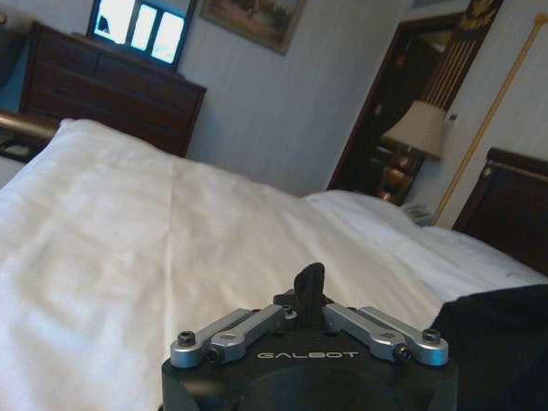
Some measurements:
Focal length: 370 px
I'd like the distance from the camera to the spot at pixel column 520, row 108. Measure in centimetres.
214.0 cm

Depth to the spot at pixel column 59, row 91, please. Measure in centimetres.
253.5 cm

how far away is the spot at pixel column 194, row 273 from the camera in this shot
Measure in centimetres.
61.7 cm

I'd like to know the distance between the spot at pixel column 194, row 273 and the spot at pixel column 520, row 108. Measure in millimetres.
2296 mm

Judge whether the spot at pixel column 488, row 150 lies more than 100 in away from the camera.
nope

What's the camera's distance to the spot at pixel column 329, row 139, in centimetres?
378.6 cm

